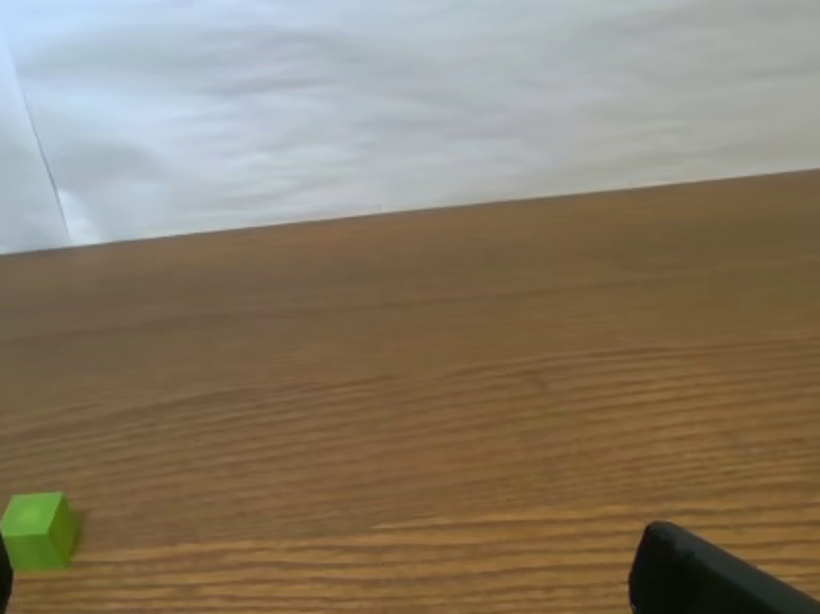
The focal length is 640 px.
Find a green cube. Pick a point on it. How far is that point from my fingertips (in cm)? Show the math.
Where the fingertips would meet: pixel (322, 548), depth ≈ 9.8 cm
Green cube: pixel (38, 521), depth ≈ 29.9 cm
Ahead = object depth - fingertip depth = 29.9 - 9.8 = 20.1 cm
Right of the fingertips ≈ -13.3 cm
Down from the fingertips ≈ 4.7 cm
Straight-line distance = sqrt(ahead^2 + right^2 + down^2) = sqrt(20.1^2 + (-13.3)^2 + 4.7^2) = 24.6 cm
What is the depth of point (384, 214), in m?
0.61
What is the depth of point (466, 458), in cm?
34.3
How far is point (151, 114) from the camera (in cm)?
56.1
